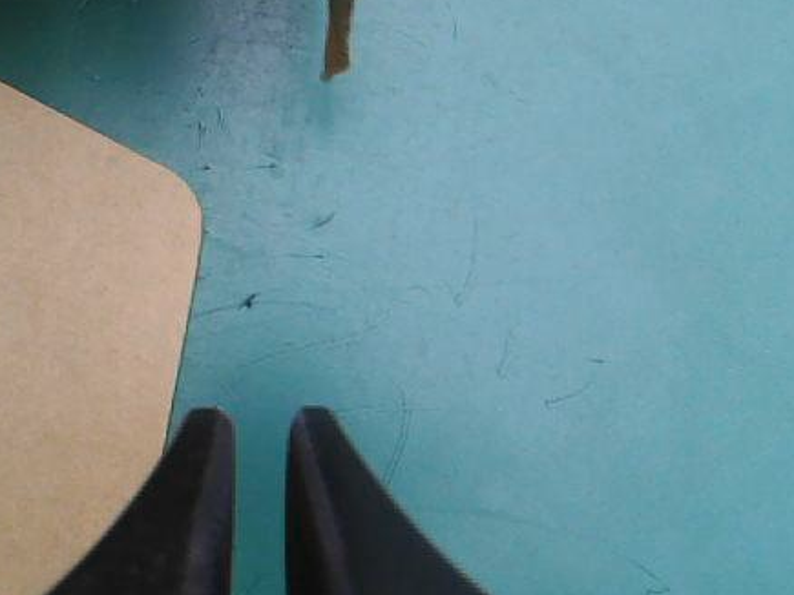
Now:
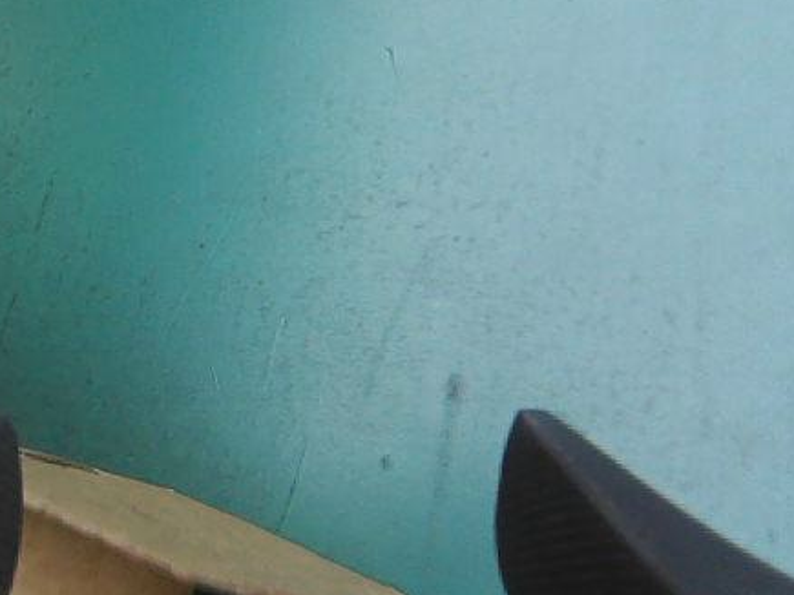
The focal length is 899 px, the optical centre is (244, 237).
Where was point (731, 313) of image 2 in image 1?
out of view
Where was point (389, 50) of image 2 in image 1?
out of view
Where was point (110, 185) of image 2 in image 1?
out of view
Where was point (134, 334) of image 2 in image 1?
out of view
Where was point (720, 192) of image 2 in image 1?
out of view
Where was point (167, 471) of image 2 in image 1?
out of view
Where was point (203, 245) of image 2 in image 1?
out of view
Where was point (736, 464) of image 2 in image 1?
out of view
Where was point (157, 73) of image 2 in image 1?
out of view
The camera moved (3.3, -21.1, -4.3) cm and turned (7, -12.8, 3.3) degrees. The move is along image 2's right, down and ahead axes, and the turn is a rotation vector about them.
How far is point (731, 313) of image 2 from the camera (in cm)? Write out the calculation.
Same point in image 1: out of view, so can't triangulate
Estimated depth ≈ 32.9 cm
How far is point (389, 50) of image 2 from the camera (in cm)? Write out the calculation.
Same point in image 1: out of view, so can't triangulate
Estimated depth ≈ 39.0 cm
